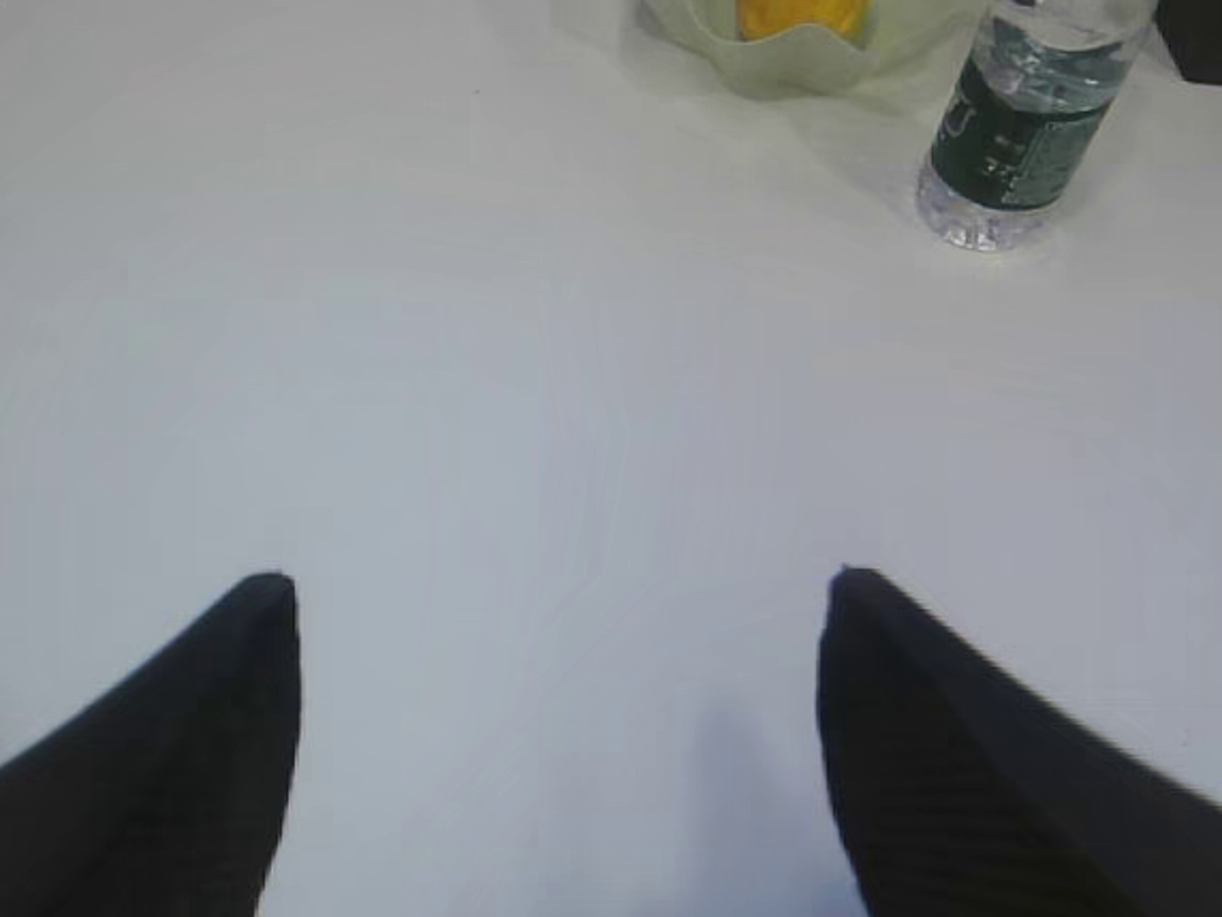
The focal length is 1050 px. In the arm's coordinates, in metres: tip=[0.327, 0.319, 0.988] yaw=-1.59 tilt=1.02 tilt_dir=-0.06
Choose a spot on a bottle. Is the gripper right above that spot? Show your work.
Bottle: at (1062, 28)
Going straight down, the gripper lands: below the image
Gap right in the image ≈ 0.198 m
Gap up in the image ≈ 0.298 m
Image right, in the arm's axes = (cos(yaw), sin(yaw)) = (cos(-1.59), sin(-1.59)) = (-0.019, -1.000)
Image up, in the arm's axes = (-sin(yaw), cos(yaw)) = (1.000, -0.019)
Move = gap right × image right + gap up × image up = 0.198 × (-0.019, -1.000) + 0.298 × (1.000, -0.019) = (0.294, -0.204) m
Goal = tip + move = (0.327, 0.319) + (0.294, -0.204) = (0.621, 0.115) m
Length of the move = √(0.294² + (-0.204)²) = 0.358 m
Lined up (within 0.02 m)? 0.358 ≥ 0.02, so no
